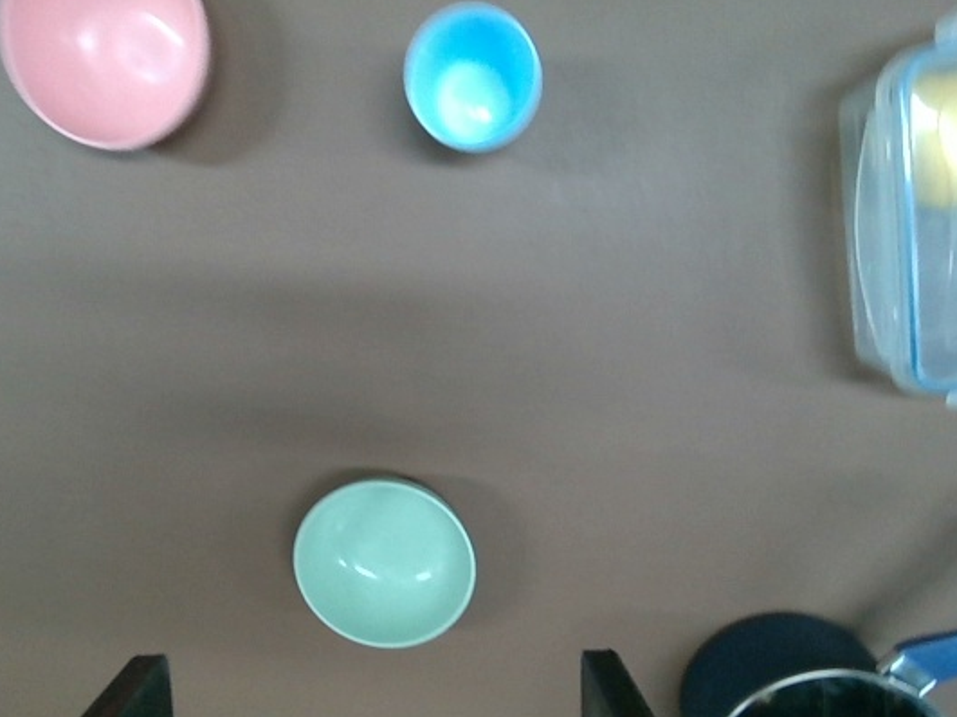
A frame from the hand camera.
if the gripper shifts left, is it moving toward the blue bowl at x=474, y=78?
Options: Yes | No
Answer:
No
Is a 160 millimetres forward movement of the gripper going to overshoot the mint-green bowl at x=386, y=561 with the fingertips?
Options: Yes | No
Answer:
No
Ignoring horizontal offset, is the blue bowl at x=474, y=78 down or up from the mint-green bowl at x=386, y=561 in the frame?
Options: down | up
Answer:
up
